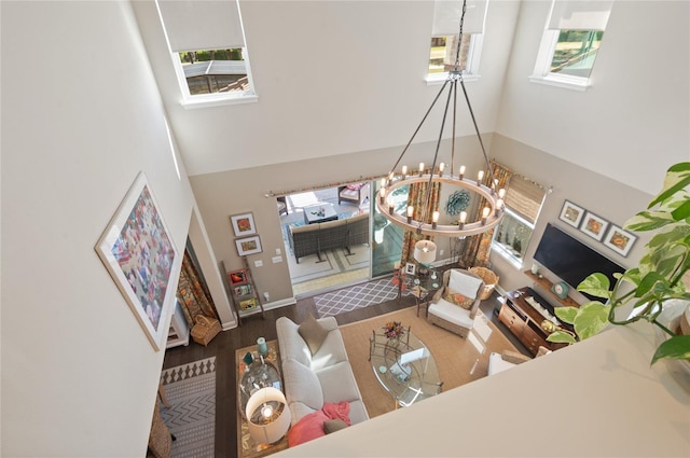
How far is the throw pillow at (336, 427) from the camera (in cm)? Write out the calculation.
Edges: (324, 432), (347, 424)
Real span ≈ 25.2 cm
Span in pixels = sqrt((347 - 324)^2 + (432 - 424)^2) = 24 px
Focal length ≈ 330 px
Distance from the camera = focal length * real span / span in pixels = 330 * 25.2 / 24 = 346.5 cm
